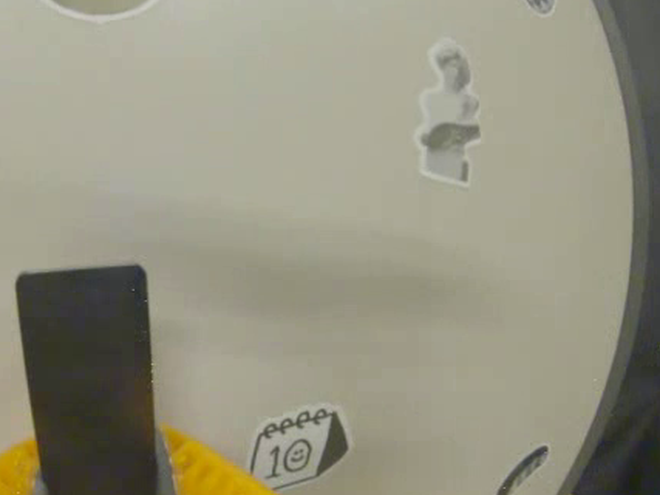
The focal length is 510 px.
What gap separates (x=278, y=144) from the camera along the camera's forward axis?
7.02 inches

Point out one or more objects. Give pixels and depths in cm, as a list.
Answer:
- pale shoe cabinet door [285,186]: 18.1 cm
- dark flat handle [87,416]: 10.9 cm

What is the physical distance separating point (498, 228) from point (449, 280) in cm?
4.0

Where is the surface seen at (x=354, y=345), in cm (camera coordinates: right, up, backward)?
(1.2, -4.4, -20.2)

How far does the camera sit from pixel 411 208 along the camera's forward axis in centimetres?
20.9

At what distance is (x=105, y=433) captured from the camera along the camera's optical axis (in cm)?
11.1

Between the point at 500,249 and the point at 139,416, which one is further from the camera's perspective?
the point at 500,249

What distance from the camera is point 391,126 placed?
20.2cm

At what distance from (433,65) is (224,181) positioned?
4.55 inches

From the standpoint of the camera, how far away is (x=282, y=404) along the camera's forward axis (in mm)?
188

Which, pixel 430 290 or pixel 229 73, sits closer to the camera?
pixel 229 73

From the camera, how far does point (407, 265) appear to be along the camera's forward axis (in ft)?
0.689

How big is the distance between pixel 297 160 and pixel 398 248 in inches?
2.30

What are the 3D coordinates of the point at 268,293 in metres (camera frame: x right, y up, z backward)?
(-0.022, -0.019, -0.180)

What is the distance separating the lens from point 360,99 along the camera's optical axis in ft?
0.637

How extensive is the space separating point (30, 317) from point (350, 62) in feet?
0.518

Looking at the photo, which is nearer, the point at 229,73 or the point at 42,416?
the point at 42,416

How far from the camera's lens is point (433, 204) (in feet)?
0.704
